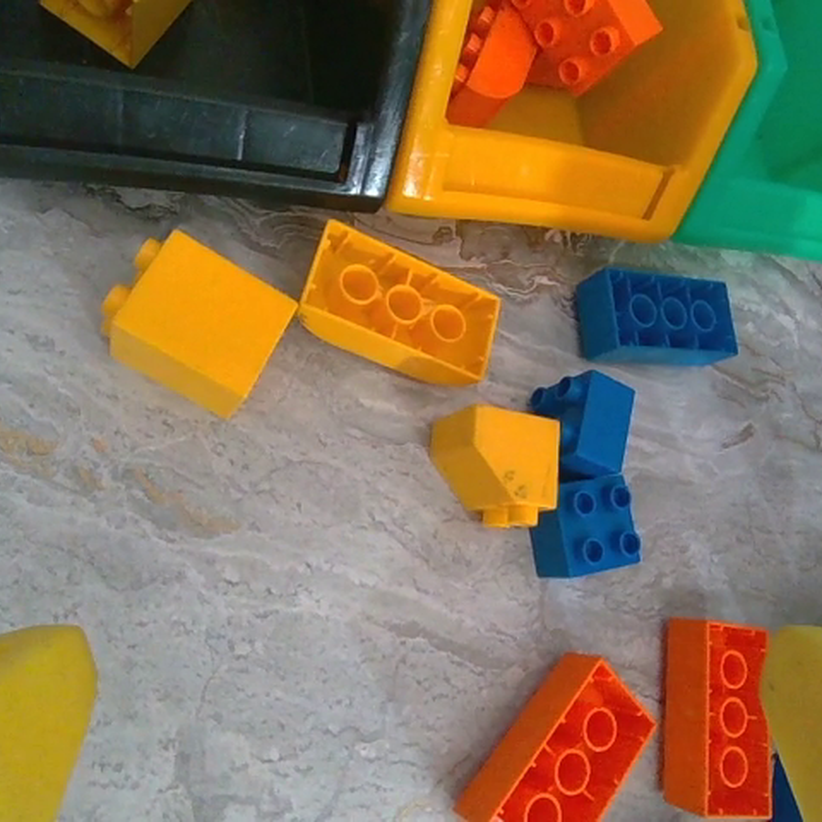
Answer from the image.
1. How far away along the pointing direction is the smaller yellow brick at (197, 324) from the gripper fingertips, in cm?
9.9 cm.
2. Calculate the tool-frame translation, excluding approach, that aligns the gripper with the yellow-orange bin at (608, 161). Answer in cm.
6.3 cm to the right, 5.0 cm up.
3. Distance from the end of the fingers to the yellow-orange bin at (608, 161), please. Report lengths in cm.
19.7 cm.
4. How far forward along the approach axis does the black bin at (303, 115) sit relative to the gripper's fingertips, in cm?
13.6 cm.
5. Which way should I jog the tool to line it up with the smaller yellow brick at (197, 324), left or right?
Left.
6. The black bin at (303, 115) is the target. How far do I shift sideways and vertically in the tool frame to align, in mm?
35 mm to the left, 66 mm up.
